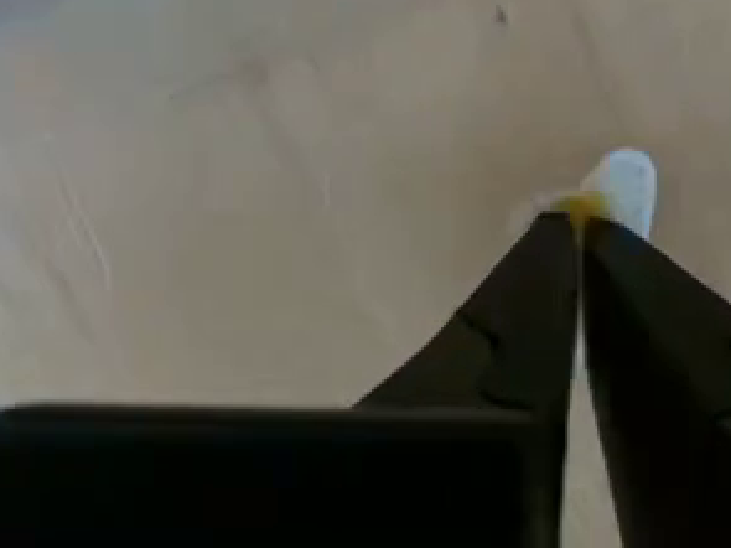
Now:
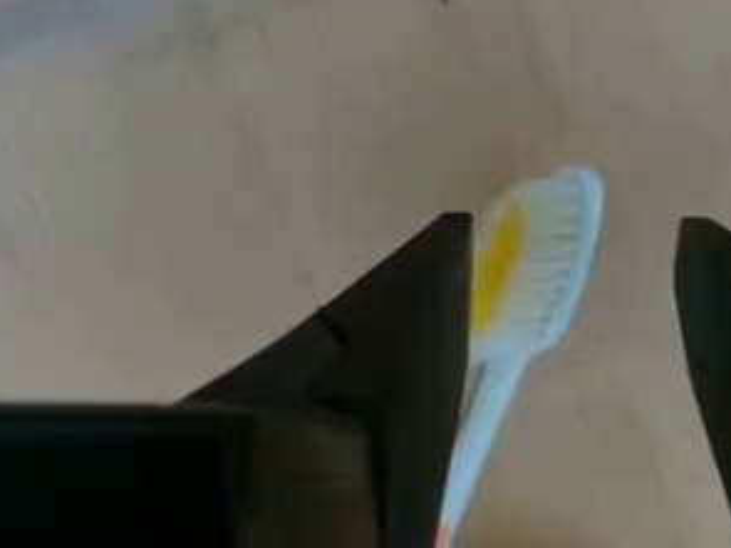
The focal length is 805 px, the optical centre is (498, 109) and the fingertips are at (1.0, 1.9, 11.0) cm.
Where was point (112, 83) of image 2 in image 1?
[163, 118]
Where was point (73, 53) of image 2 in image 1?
[123, 86]
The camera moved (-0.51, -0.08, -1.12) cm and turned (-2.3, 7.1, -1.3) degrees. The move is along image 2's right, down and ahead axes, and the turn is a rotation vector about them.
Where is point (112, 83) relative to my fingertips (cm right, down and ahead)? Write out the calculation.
Match in image 1: (163, 118)
Lens distortion: small
Corrected for the turn = (163, 118) rotated by (2.3, -7.1, 1.3) degrees = (39, 76)
Parallax in x = 39 - 112 = -73 px
Pixels from centre = 39 - 498 = -459 px
Depth = (focal length × move right - pixels from centre × move ahead) / parallax = (805 × (-0.51) - (-459) × (-1.12)) / (-73) = (-410.55 - 514.08) / (-73) = -924.63 / (-73) = 12.7 cm
Right of the camera = (x - centre x) × depth / focal length = (112 - 498) × 12.7 / 805 = -6.1 cm
Down from the camera = (y - centre y) × depth / focal length = (83 - 109) × 12.7 / 805 = -0.4 cm
Offset = (right, down, depth) - fingertips = (-6.1, -0.4, 12.7) - (1.0, 1.9, 11.0) = (-7.1, -2.3, 1.7) cm
Between the fingers? no
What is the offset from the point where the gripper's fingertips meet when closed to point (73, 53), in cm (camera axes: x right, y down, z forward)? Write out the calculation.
Match in image 1: (123, 86)
Lens distortion: small
Corrected for the turn = (123, 86) rotated by (2.3, -7.1, 1.3) degrees = (-7, 41)
Parallax in x = -7 - 73 = -80 px
Pixels from centre = -7 - 498 = -505 px
Depth = (focal length × move right - pixels from centre × move ahead) / parallax = (805 × (-0.51) - (-505) × (-1.12)) / (-80) = (-410.55 - 565.6) / (-80) = -976.15 / (-80) = 12.2 cm
Right of the camera = (x - centre x) × depth / focal length = (73 - 498) × 12.2 / 805 = -6.4 cm
Down from the camera = (y - centre y) × depth / focal length = (53 - 109) × 12.2 / 805 = -0.8 cm
Offset = (right, down, depth) - fingertips = (-6.4, -0.8, 12.2) - (1.0, 1.9, 11.0) = (-7.4, -2.7, 1.2) cm
Between the fingers? no
